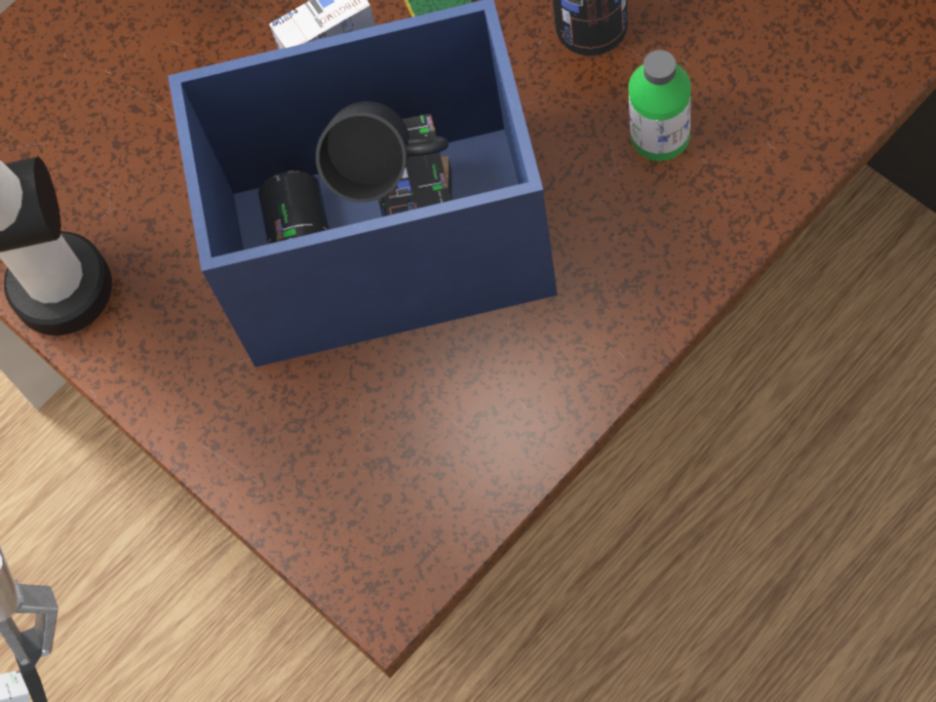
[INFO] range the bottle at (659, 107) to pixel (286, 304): 0.4 m
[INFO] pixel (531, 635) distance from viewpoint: 2.4 m
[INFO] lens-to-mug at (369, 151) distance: 1.7 m
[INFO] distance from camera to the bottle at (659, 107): 1.7 m
